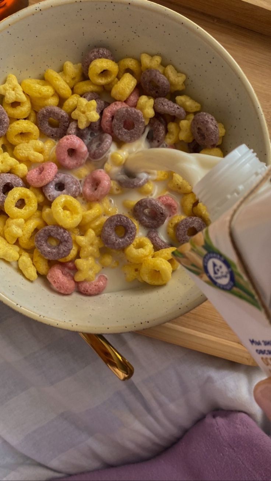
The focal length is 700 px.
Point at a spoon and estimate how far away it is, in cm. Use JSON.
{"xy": [109, 355], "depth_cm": 33.9}
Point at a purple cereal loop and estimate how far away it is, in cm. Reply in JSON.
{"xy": [54, 248], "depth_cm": 33.4}
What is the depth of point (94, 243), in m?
0.344
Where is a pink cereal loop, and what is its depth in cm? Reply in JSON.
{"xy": [73, 153], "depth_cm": 34.8}
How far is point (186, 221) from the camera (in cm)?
34.1
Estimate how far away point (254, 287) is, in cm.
23.6
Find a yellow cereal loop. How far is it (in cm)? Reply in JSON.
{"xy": [67, 211], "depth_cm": 33.6}
